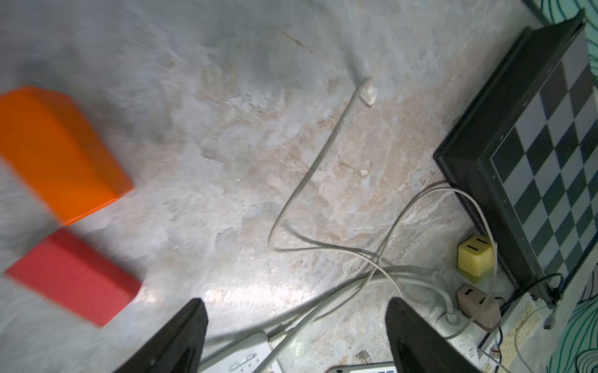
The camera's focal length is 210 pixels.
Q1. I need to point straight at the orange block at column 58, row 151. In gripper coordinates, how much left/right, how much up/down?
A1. To center the orange block at column 58, row 151 on the tool axis, the gripper moves 11.9 cm to the left and 5.7 cm up.

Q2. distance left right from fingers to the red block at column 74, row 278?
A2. Estimate: 13.6 cm to the left.

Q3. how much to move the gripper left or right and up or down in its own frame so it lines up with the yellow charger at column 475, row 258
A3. You'd move 22.9 cm to the right and 10.5 cm down.

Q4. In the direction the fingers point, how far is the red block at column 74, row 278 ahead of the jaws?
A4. About 3.0 cm.

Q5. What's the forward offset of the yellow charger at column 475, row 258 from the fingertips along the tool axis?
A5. Roughly 13.7 cm.

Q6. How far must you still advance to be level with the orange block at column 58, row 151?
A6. 4.0 cm from the fingertips.

